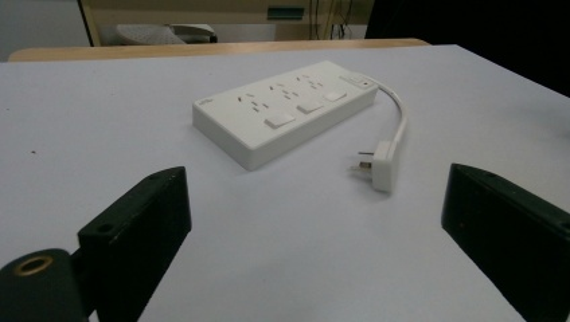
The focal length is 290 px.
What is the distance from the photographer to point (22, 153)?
229mm

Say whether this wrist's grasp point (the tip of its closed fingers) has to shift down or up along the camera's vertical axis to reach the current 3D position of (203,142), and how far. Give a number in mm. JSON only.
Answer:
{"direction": "up", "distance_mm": 24}

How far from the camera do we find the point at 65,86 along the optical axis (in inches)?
12.05

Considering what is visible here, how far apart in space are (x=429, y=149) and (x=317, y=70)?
0.539 feet

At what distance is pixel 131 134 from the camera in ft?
0.866

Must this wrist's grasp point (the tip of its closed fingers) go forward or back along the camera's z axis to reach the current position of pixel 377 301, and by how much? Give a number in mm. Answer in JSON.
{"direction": "forward", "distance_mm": 66}

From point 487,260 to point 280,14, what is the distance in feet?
5.387

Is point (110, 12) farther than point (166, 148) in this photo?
Yes

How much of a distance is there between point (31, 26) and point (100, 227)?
1460mm

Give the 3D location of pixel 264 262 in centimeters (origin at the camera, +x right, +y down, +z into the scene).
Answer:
(-1.4, 6.5, 18.8)

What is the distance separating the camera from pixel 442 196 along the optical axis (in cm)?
26.3

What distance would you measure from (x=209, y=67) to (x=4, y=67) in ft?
0.716

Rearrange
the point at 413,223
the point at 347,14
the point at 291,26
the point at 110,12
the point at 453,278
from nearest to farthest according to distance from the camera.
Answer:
the point at 453,278, the point at 413,223, the point at 110,12, the point at 347,14, the point at 291,26

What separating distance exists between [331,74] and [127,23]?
1.259 m

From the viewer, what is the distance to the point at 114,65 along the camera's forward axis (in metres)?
0.354

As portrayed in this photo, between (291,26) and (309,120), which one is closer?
(309,120)

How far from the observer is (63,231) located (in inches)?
7.23

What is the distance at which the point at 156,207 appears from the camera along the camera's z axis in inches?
3.01

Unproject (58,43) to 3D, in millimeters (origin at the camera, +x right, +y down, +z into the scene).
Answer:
(-905, -470, 1153)

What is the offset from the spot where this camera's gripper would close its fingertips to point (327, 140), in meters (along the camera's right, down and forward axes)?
(0.034, -0.029, 0.188)

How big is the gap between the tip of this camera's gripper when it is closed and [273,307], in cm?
9.5

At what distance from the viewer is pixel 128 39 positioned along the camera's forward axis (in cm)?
167.2

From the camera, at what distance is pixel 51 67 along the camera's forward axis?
1.086 ft

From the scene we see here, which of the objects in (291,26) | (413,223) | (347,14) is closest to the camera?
(413,223)

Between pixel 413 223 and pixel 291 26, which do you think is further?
pixel 291 26

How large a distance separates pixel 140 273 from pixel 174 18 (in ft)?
4.924

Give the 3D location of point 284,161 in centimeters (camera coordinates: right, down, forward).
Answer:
(-0.1, 0.0, 26.6)
